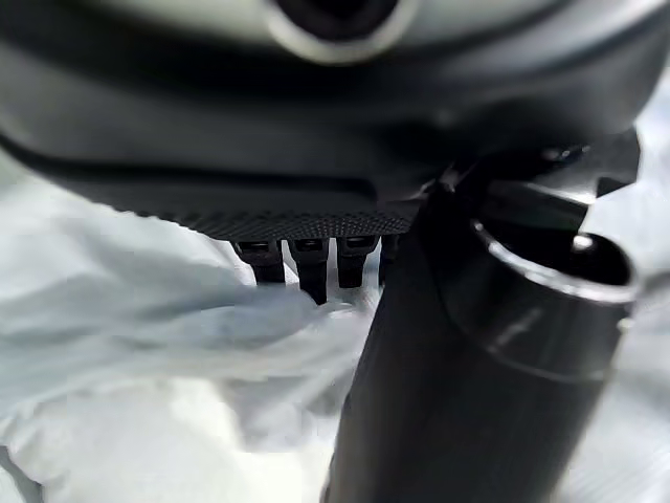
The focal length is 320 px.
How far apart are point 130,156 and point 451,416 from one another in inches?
3.28

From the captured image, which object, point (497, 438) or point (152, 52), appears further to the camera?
point (497, 438)

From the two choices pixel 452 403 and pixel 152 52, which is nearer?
pixel 152 52

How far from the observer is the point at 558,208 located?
61mm

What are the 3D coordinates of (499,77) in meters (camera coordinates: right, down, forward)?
(0.023, -0.028, 0.048)

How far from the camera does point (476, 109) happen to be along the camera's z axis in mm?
51

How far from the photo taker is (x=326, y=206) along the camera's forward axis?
3.00 inches

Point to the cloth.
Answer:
(137, 346)

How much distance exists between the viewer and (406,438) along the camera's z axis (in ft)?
0.255

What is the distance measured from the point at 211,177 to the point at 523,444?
3.34 inches

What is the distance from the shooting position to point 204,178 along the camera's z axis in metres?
0.065

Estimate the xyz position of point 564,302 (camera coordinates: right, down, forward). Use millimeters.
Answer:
(38, 7, 56)

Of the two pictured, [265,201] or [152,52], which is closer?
[152,52]

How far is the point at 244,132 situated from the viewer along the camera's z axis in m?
0.055

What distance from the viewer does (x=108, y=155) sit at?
60 millimetres

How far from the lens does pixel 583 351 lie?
5.8 cm

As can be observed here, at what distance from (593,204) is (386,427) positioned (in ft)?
0.225
